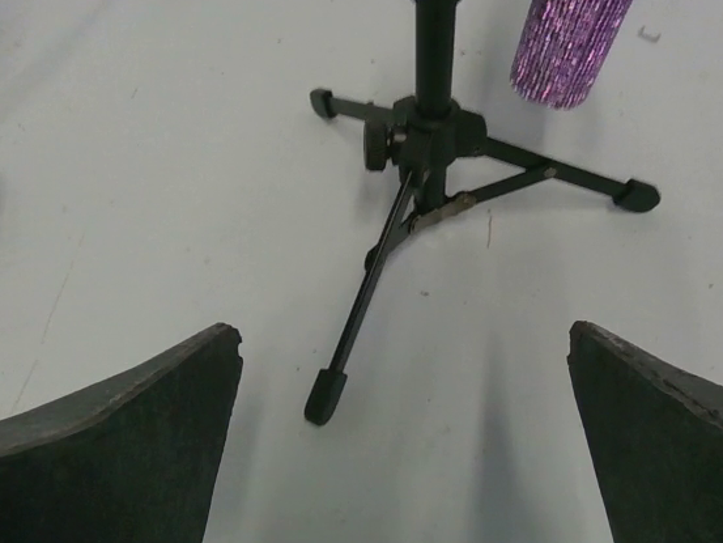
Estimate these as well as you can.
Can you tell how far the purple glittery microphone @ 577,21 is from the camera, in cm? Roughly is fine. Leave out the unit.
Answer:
21
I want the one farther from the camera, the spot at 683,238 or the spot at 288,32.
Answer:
spot at 288,32
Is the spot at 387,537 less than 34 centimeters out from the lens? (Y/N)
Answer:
Y
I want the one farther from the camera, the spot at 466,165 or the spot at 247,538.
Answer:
spot at 466,165
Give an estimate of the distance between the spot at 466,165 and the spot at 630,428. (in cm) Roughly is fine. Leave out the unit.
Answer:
22
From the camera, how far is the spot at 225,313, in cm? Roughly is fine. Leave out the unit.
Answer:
26
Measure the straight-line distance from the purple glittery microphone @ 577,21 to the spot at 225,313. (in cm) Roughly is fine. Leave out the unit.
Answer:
19
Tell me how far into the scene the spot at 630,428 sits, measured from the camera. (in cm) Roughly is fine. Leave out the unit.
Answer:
11
